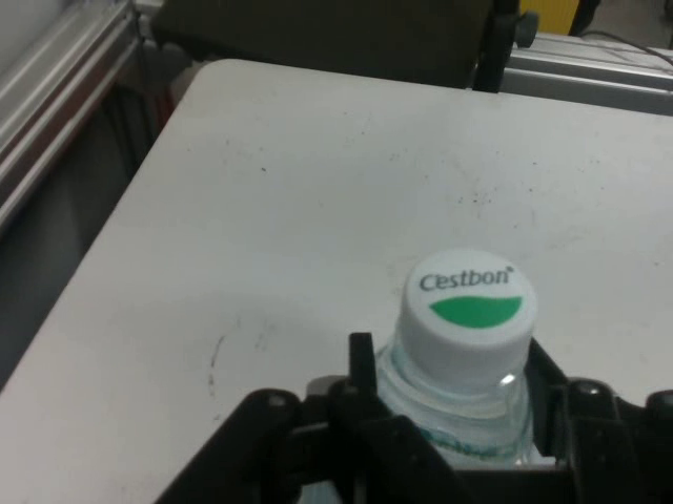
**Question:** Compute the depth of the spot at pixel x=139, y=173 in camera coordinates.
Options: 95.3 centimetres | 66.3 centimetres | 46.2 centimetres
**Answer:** 46.2 centimetres

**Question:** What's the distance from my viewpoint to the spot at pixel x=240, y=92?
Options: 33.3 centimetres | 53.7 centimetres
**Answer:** 53.7 centimetres

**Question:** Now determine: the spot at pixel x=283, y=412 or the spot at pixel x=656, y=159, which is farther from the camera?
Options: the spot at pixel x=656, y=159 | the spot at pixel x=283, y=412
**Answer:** the spot at pixel x=656, y=159

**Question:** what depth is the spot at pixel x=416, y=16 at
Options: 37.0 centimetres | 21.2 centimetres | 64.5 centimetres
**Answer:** 64.5 centimetres

